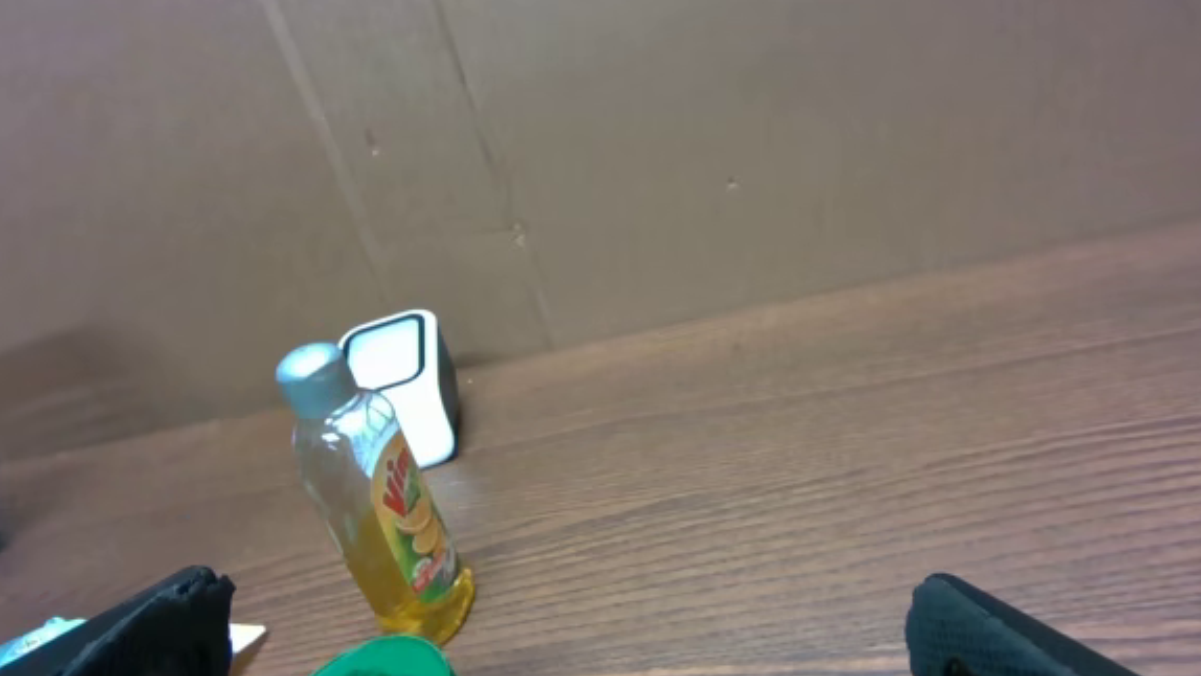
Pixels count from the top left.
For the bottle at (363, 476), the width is 50 mm.
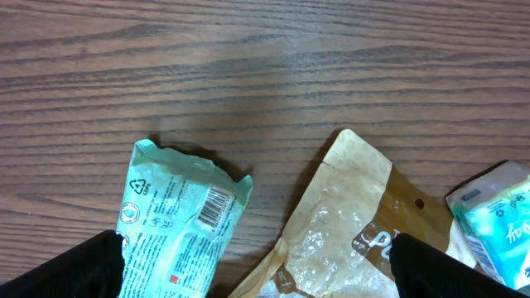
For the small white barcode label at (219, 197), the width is 14 mm.
